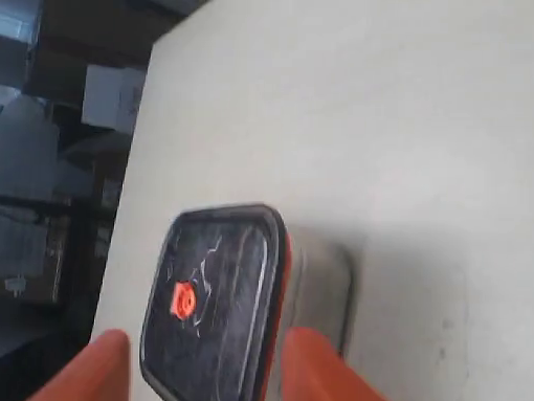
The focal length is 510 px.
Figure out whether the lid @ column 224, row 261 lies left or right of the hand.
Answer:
Should be right.
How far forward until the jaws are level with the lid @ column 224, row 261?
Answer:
Roughly 238 mm ahead of the tips.
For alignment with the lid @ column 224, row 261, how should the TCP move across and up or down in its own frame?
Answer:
Move the gripper 12 mm right and 80 mm down.
